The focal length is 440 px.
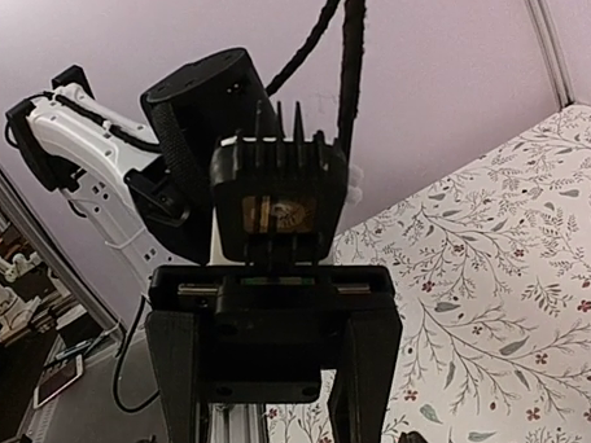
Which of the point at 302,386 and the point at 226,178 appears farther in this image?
the point at 302,386

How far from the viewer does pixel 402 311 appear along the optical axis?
540 millimetres

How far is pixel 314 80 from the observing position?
710mm

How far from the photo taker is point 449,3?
685 millimetres

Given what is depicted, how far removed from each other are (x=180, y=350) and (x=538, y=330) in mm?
398

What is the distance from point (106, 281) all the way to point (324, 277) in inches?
28.94

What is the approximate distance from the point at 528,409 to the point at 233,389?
0.303 metres

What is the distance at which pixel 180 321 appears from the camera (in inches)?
6.09

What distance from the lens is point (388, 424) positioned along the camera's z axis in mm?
413

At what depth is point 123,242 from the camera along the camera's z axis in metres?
0.493

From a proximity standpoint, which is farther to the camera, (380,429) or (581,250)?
(581,250)

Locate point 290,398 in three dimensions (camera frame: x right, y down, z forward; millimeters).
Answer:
(-2, 82, 195)

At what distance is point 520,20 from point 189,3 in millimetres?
600

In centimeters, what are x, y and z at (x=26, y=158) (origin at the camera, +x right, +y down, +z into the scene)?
(-28.4, -6.8, 40.7)

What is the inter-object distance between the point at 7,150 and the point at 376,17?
0.685 metres

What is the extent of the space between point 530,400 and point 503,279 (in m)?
0.175

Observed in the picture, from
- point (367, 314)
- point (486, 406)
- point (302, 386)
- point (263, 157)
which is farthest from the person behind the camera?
point (486, 406)

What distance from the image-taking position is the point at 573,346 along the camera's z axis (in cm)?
36.6

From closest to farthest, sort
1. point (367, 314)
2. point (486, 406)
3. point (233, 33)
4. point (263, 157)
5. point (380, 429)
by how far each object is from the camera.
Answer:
point (263, 157), point (380, 429), point (367, 314), point (486, 406), point (233, 33)

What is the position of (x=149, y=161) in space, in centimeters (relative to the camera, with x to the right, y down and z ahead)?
(-10.5, -4.4, 30.5)

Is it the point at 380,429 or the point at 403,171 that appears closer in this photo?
the point at 380,429

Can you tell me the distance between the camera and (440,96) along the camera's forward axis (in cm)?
74.9

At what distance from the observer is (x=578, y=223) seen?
1.607 feet
